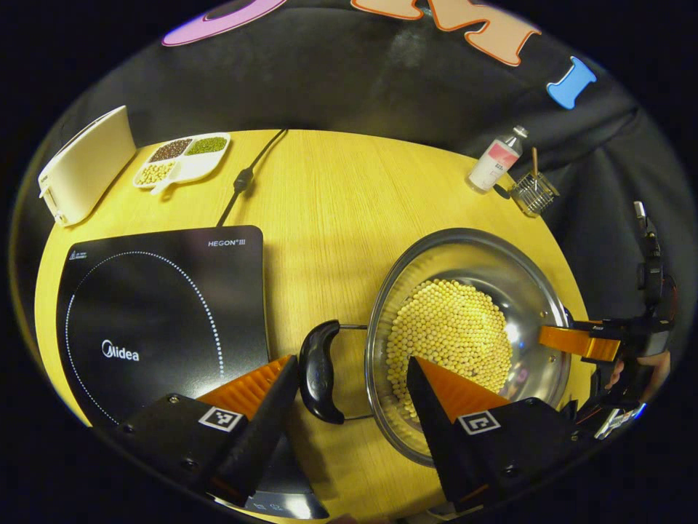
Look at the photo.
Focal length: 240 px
Point to the black induction cooktop.
(x=159, y=306)
For this image, determine the depth of the spot at pixel (x=330, y=125). [centimetres]
40.2
Check if the spot at pixel (x=248, y=207) is closer to camera than the spot at pixel (x=400, y=407). (yes/no)
No
From where this photo was taken, how far away is the wooden table seen at (x=326, y=218)? [centimetres]
27.6
